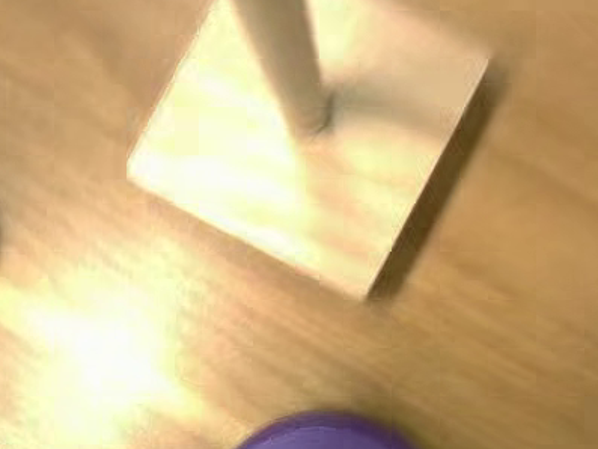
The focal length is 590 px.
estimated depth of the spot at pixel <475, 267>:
184 millimeters.
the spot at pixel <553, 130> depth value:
188 millimeters.
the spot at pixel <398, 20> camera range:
181 millimeters.
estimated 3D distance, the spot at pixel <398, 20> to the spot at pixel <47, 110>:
124 millimeters.
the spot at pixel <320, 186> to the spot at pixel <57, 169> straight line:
96 millimeters.
